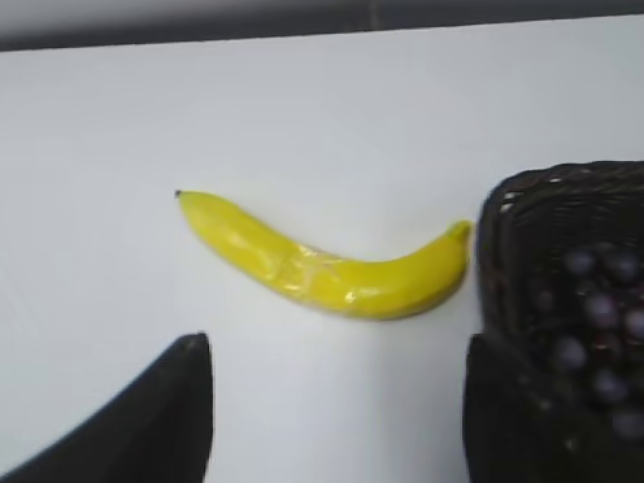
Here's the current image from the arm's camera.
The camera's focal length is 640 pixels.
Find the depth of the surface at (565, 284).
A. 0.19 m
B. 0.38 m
B.
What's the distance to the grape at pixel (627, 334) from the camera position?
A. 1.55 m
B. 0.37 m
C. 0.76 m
B.
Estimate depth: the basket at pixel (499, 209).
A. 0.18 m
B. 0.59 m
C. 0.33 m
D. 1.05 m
C.
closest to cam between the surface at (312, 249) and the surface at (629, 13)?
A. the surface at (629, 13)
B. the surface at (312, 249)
B.
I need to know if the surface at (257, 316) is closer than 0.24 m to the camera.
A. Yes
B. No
B.
